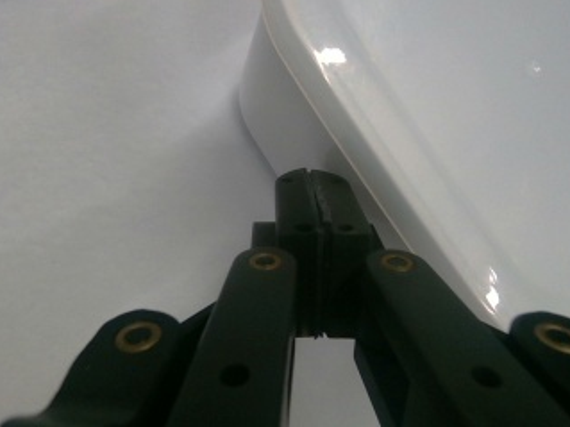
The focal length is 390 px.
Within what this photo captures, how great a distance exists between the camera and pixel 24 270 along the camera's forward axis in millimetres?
110

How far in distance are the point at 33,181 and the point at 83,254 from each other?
2.7 cm

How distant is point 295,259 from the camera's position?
7.9 centimetres

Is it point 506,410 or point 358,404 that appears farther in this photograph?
point 358,404

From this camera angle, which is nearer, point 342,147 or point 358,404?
point 342,147

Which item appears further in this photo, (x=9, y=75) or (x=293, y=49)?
(x=9, y=75)

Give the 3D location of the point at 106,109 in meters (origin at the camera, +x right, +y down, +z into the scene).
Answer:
(-0.058, -0.034, 0.125)

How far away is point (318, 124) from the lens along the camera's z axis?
0.335 feet

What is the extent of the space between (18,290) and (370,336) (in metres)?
0.098

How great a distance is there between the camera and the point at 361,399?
0.134 metres

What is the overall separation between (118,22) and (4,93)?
0.044 m

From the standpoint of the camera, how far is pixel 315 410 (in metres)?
0.128

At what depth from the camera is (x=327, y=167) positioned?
0.367ft

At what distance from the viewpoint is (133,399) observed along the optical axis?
0.166 ft

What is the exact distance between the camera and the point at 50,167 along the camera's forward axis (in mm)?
117

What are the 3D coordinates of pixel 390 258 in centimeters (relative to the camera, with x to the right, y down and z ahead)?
(2.1, 0.9, 7.9)

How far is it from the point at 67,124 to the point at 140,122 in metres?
0.022

